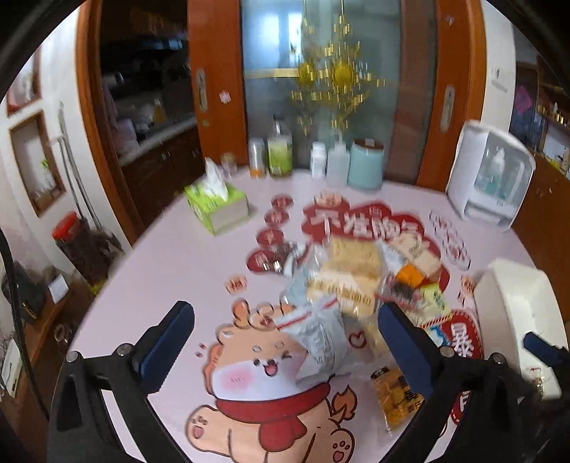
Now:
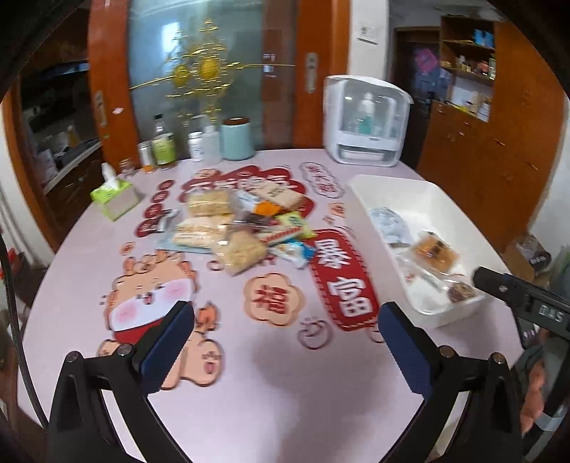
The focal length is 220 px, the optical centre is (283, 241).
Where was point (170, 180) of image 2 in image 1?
[287, 197]
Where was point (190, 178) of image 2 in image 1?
[311, 202]
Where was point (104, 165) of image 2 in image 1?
[208, 163]
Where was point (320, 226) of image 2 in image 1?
[455, 306]
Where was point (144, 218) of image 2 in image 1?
[259, 245]
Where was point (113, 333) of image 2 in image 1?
[215, 400]
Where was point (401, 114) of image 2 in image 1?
[525, 179]
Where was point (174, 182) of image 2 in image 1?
[291, 201]
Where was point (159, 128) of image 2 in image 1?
[277, 131]
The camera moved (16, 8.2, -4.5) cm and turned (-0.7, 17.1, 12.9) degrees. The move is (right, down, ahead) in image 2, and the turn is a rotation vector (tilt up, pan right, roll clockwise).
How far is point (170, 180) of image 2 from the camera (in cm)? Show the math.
Match in image 1: (287, 197)
Lens distortion: too large to triangulate
Depth: about 58.7 cm
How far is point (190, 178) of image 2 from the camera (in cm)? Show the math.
Match in image 1: (311, 202)
Lens distortion: too large to triangulate
Depth: about 59.0 cm
